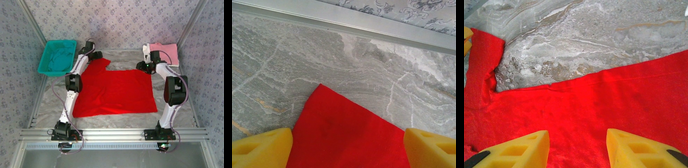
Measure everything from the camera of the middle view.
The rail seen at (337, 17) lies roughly 113 mm from the fingertips.
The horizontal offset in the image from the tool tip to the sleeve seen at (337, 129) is 8 mm left.
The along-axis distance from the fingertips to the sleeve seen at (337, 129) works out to 11 mm.
